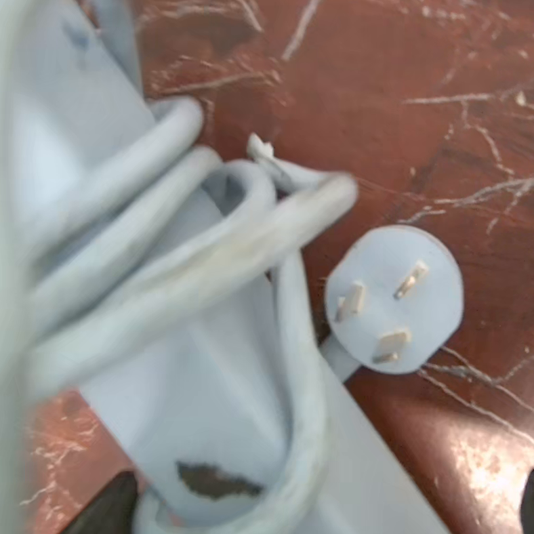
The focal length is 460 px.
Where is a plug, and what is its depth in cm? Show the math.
Pixel: (396, 293)
Endpoints: (345, 349), (445, 246)
Size in pixels = sqrt((445 - 345)^2 + (349 - 246)^2) = 144 px
Physical size ≈ 4.1 cm
Distance from the camera = focal length * physical size / size in pixels = 460 * 4.1 / 144 = 13.1 cm
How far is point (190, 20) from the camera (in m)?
0.144
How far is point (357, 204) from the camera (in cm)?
13.7
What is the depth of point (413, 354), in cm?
13.3
